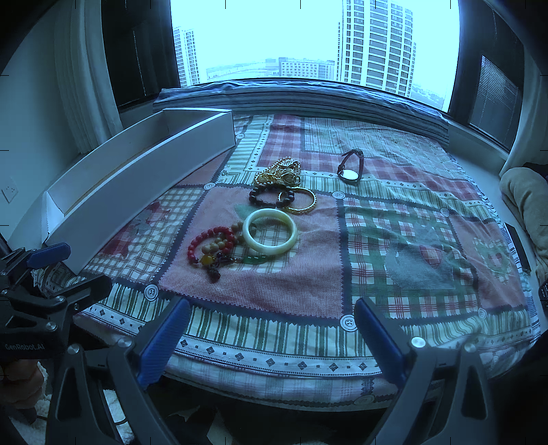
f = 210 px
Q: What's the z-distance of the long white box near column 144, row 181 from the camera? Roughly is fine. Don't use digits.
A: thirty-four centimetres
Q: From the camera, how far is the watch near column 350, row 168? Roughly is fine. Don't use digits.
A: forty-two centimetres
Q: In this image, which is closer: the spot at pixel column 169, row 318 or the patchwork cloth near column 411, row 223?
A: the spot at pixel column 169, row 318
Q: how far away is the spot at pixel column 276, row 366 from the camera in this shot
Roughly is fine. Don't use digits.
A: nineteen centimetres
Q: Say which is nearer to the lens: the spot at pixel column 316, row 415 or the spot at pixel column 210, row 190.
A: the spot at pixel column 316, row 415
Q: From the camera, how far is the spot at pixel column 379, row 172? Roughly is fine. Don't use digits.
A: forty-one centimetres
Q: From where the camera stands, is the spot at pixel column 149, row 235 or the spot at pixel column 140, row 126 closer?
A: the spot at pixel column 149, row 235
